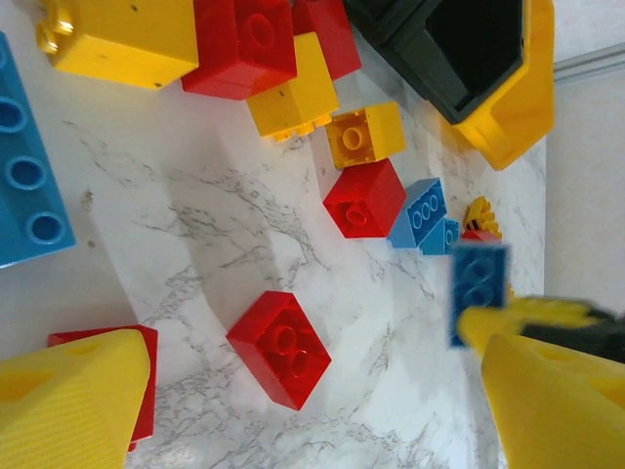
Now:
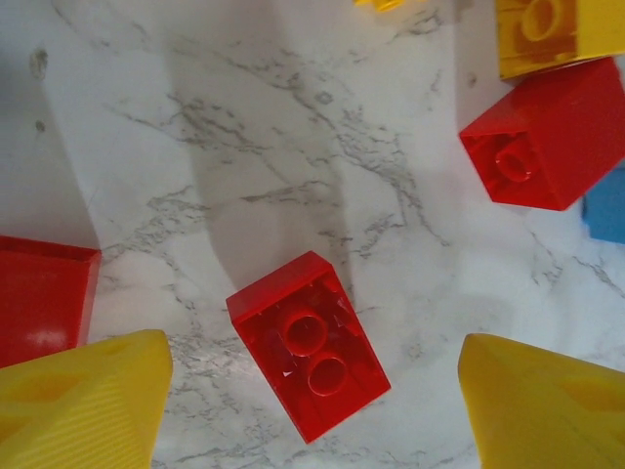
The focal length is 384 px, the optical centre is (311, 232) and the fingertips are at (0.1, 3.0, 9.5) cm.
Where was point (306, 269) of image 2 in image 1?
[276, 299]
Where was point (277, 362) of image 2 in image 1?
[275, 362]
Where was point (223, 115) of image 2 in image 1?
[202, 215]
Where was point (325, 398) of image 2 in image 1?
[300, 378]
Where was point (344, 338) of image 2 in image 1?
[303, 337]
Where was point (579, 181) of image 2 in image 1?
[388, 220]
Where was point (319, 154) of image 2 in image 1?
[257, 229]
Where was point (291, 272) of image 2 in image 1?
[266, 304]
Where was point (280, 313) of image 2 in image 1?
[272, 330]
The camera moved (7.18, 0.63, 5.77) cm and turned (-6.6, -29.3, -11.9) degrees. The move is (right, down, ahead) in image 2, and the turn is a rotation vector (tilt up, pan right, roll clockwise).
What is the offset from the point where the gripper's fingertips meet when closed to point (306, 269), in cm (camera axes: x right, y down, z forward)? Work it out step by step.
In image 1: (276, 299)
Lens distortion: small
Corrected for the turn = (276, 299) rotated by (6.6, 29.3, 11.9) degrees = (471, 270)
Shift in x = 471 - 306 = 165 px
Pixels from centre = 471 - 311 = 160 px
Depth = (focal length * move right - pixels from centre * move ahead) / shift = (384 * 7.18 - 160 * 5.77) / 165 = (2757.12 - 923.2) / 165 = 1833.92 / 165 = 11.1 cm
Right of the camera = (x - centre x) * depth / focal length = (306 - 311) * 11.1 / 384 = -0.1 cm
Down from the camera = (y - centre y) * depth / focal length = (269 - 232) * 11.1 / 384 = 1.1 cm
Offset = (right, down, depth) - fingertips = (-0.1, 1.1, 11.1) - (0.1, 3.0, 9.5) = (-0.2, -1.9, 1.6) cm
Between the fingers? no
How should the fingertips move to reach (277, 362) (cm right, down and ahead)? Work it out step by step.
In image 1: (275, 362)
Lens distortion: small
Corrected for the turn = (275, 362) rotated by (6.6, 29.3, 11.9) degrees = (454, 332)
Shift in x = 454 - 277 = 177 px
Pixels from centre = 454 - 311 = 143 px
Depth = (focal length * move right - pixels from centre * move ahead) / shift = (384 * 7.18 - 143 * 5.77) / 177 = (2757.12 - 825.11) / 177 = 1932.01 / 177 = 10.9 cm
Right of the camera = (x - centre x) * depth / focal length = (277 - 311) * 10.9 / 384 = -1.0 cm
Down from the camera = (y - centre y) * depth / focal length = (362 - 232) * 10.9 / 384 = 3.7 cm
Offset = (right, down, depth) - fingertips = (-1.0, 3.7, 10.9) - (0.1, 3.0, 9.5) = (-1.1, 0.7, 1.4) cm
Between the fingers? maybe
